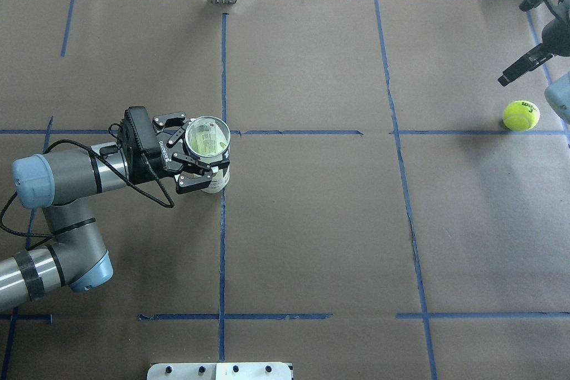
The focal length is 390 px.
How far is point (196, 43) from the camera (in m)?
0.98
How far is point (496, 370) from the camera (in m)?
0.73
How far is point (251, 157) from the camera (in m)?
0.88
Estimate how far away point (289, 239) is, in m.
0.81
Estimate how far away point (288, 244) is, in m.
0.81
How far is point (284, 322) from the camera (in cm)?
75.5
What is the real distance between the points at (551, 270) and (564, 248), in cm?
6.1
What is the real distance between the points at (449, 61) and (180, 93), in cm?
67.4
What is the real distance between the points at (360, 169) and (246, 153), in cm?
25.5
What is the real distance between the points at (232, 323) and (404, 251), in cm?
37.8
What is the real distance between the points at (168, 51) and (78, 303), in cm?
61.9
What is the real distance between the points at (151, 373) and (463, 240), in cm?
67.7
